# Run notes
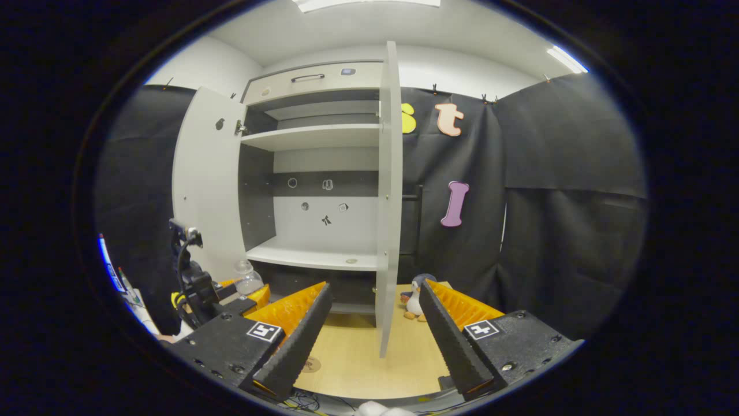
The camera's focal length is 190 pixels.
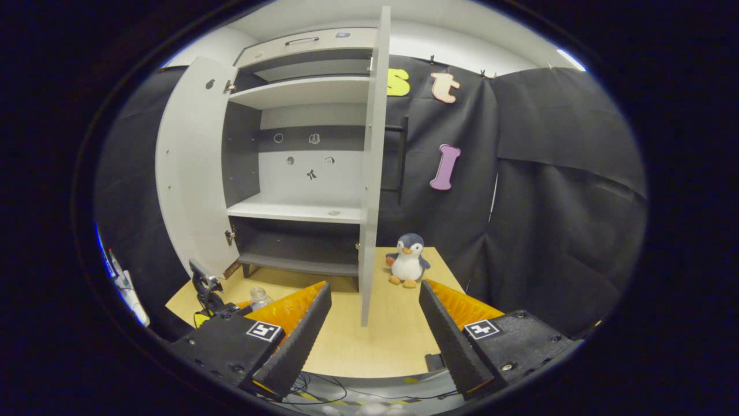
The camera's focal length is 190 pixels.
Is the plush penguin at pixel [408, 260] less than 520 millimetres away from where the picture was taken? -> no
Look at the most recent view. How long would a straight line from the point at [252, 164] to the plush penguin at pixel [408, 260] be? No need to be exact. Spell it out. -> seven hundred ninety-one millimetres
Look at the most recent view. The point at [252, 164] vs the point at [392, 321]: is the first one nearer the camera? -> no
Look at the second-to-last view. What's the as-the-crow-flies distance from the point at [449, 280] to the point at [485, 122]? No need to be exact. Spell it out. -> one thousand one hundred eighty-seven millimetres
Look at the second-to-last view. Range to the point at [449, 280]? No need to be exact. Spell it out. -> one thousand thirty-three millimetres
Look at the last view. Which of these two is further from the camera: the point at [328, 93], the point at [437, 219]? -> the point at [437, 219]
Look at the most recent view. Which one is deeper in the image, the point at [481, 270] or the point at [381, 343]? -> the point at [481, 270]
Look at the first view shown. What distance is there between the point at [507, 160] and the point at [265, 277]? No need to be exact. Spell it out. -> one thousand four hundred fifty-nine millimetres
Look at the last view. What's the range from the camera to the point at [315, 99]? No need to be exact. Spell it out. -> five hundred forty-nine millimetres
